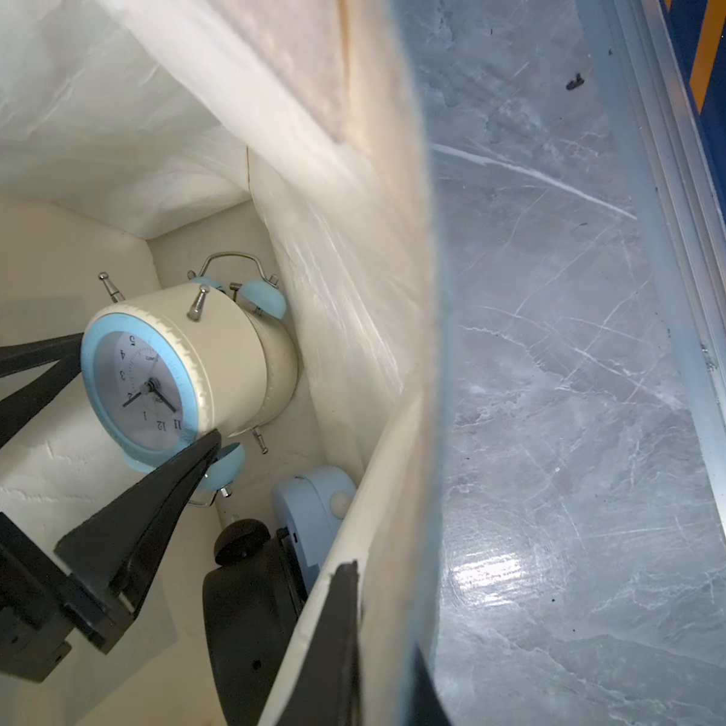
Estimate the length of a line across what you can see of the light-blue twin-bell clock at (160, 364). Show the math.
True size ~ 12.5 cm
Edges: (84, 381), (291, 337)
Size in pixels = sqrt((291 - 84)**2 + (381 - 337)**2) = 212 px
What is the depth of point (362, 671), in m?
0.071
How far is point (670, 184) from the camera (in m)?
0.329
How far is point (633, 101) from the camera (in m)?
0.320
